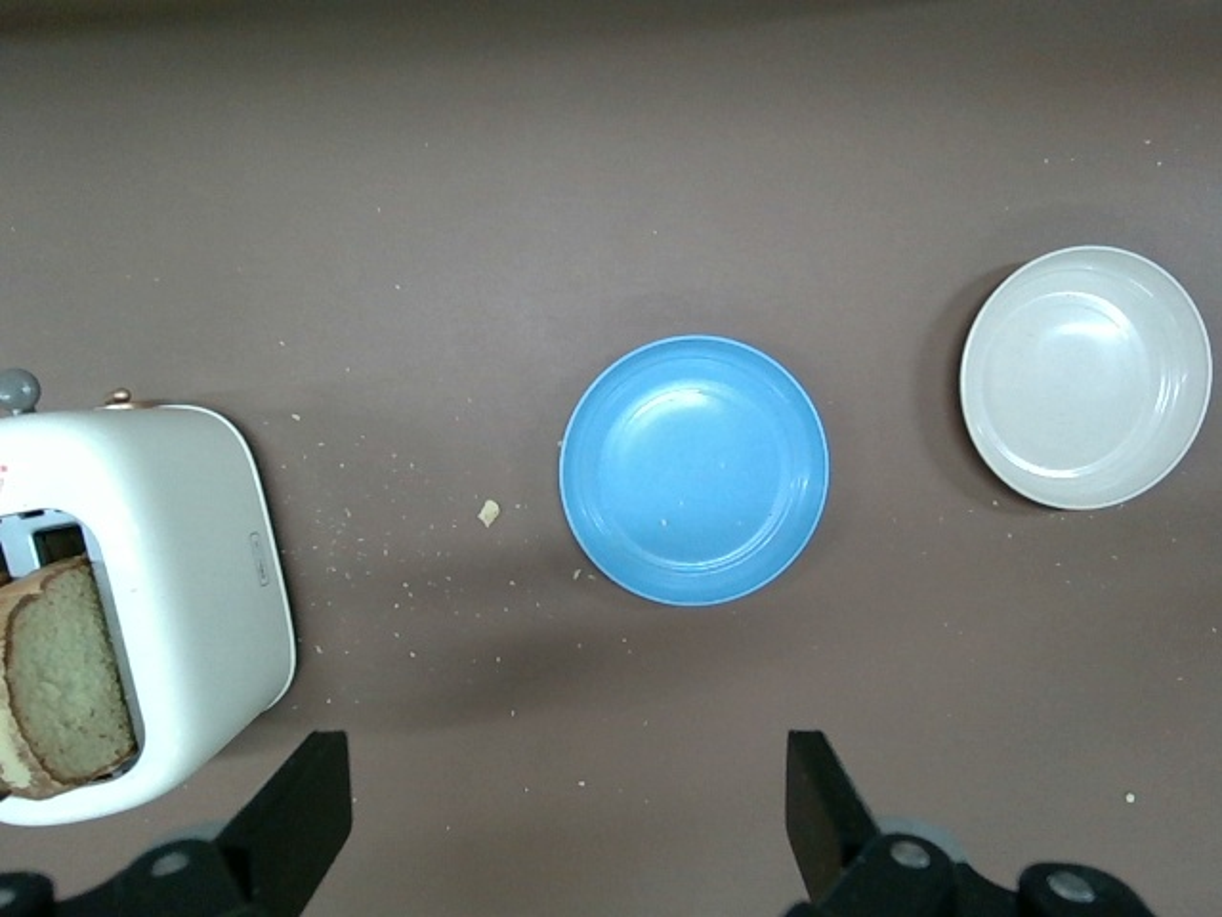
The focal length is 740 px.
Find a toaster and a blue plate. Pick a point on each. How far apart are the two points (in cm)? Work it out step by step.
Toaster: pixel (172, 591), depth ≈ 40.3 cm
Blue plate: pixel (694, 469), depth ≈ 55.5 cm
Difference in the image plane ≈ 30.9 cm
Depth difference = 55.5 - 40.3 = 15.2 cm
Total distance = sqrt(difference in the image plane^2 + depth difference^2) = sqrt(30.9^2 + 15.2^2) = 34.4 cm
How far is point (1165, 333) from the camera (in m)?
0.56
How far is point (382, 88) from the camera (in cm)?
52.6
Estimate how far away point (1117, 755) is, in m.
0.60
